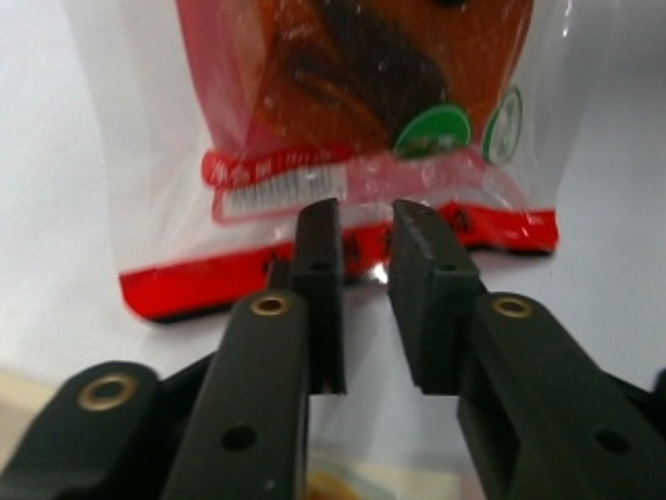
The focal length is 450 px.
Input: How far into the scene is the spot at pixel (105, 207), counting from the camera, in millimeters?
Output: 132
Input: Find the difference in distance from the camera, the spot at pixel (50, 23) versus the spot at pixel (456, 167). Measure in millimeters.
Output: 40
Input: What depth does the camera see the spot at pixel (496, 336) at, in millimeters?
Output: 68
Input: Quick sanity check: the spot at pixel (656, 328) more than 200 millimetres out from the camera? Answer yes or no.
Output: no
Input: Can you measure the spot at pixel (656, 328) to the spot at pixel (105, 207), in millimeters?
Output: 158
